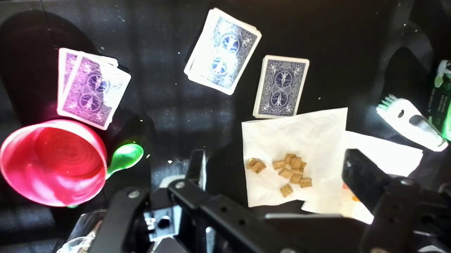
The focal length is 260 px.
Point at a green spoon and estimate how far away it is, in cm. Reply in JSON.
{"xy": [126, 157], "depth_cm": 37.2}
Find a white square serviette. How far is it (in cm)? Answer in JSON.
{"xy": [316, 130], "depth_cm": 40.6}
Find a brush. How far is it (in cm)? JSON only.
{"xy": [412, 122], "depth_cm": 37.6}
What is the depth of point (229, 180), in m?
0.42
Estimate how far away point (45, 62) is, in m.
0.32
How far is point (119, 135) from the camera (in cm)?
37.0
